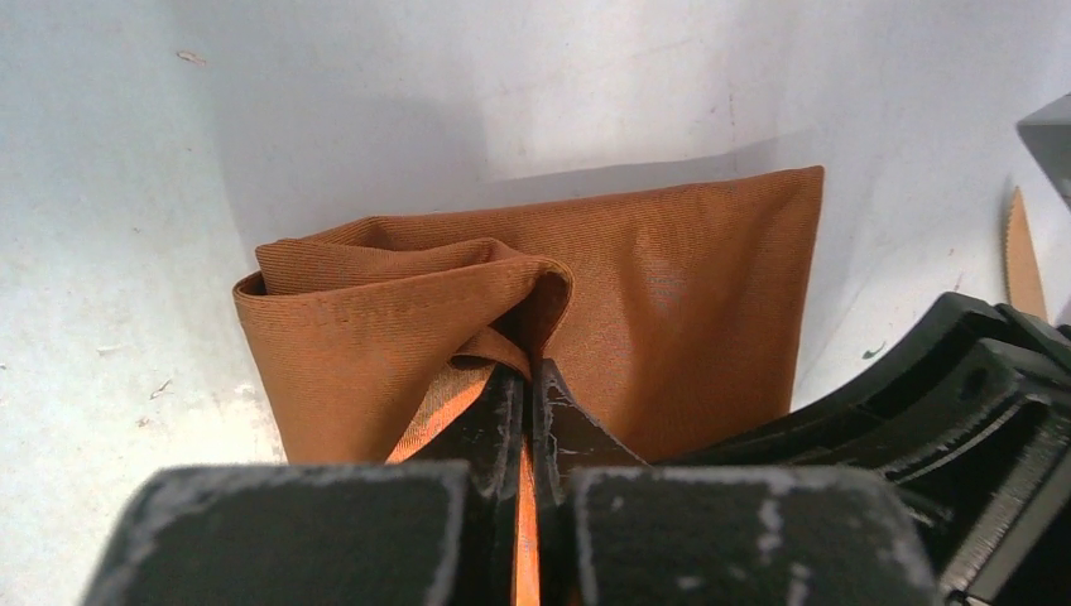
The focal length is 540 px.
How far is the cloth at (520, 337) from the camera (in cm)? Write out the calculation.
True span ~ 15.8 cm
Endpoints: (257, 367), (802, 306)
Apparent span = sqrt((802 - 257)**2 + (367 - 306)**2) = 548 px
Distance from the camera = focal length * true span / apparent span = 540 * 15.8 / 548 = 15.6 cm
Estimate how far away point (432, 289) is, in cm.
11.9
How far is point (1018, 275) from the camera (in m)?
0.237
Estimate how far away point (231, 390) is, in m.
0.131
